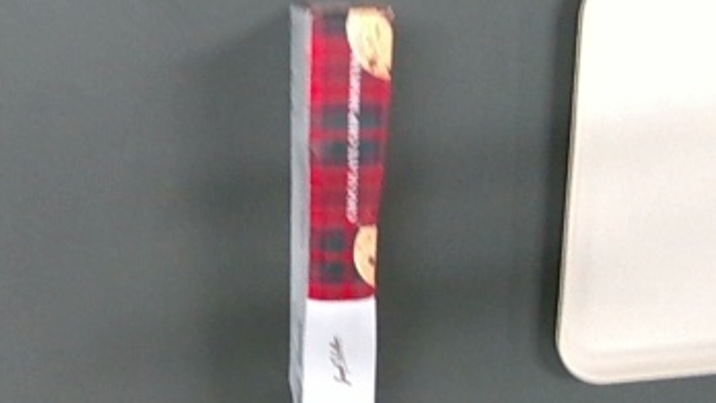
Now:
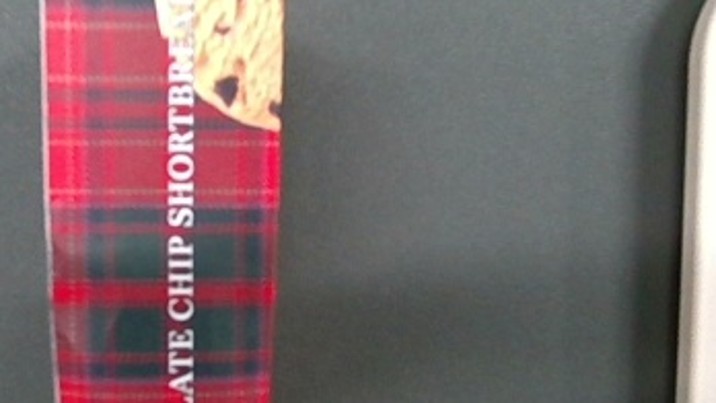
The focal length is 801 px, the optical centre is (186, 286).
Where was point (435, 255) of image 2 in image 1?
[451, 114]
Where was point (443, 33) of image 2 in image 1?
[457, 6]
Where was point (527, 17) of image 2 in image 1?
out of view
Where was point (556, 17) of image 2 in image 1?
out of view
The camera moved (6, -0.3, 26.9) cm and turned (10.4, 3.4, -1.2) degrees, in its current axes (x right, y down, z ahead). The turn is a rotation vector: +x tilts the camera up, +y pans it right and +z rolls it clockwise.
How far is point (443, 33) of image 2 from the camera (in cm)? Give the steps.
Same point in image 1: (457, 6)
Lens distortion: small
With the camera's turn undone = (457, 6) rotated by (-10.4, -3.4, 1.2) degrees = (398, 169)
Parallax in y = 169 − 33 = 136 px
Pixels from centre = 169 − 286 = -117 px
Depth = (focal length × move down − pixels from centre × move ahead) / parallax = (801 × (-0.3) − (-117) × 26.9) / 136 = (-240.3 − (-3147.3)) / 136 = 2907 / 136 = 21.4 cm
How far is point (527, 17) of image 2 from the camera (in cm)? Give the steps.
Same point in image 1: out of view, so can't triangulate
Depth by eye ≈ 21.9 cm
